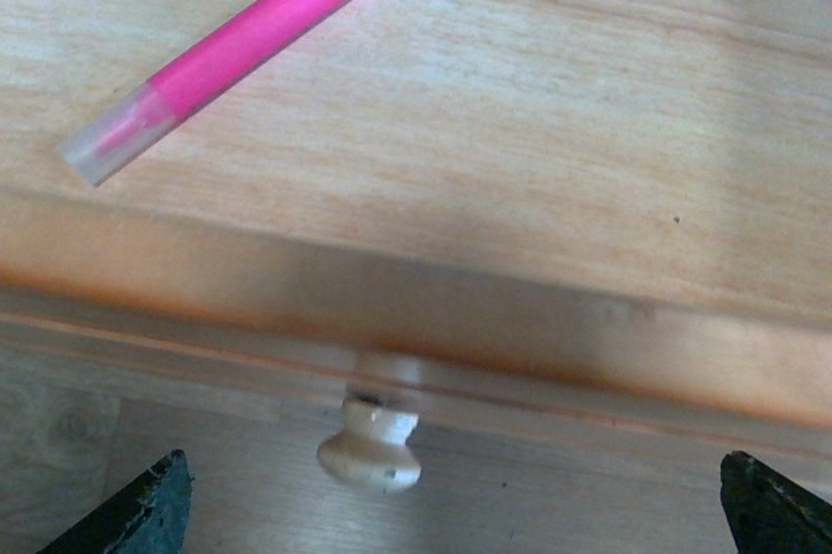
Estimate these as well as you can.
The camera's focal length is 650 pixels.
Measured from the fingertips, the drawer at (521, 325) is twenty-seven millimetres away.
Along the tool axis, the pink marker sits beyond the tool tip by one hundred forty-three millimetres.
To be in line with the pink marker, the fingertips should slide fifty-nine millimetres left.
